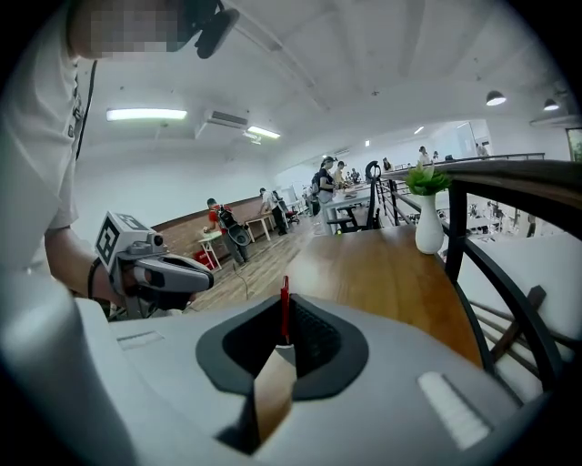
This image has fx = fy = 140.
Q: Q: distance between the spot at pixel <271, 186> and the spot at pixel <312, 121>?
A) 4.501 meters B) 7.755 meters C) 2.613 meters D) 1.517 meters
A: C
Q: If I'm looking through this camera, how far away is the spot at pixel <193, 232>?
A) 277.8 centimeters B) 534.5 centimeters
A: A
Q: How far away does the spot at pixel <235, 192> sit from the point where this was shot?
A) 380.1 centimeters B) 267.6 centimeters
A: A
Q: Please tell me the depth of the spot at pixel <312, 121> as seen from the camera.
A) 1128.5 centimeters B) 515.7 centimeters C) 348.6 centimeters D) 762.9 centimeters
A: C
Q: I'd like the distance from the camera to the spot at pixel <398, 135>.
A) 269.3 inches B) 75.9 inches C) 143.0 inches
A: C
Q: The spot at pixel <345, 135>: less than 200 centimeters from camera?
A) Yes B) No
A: B
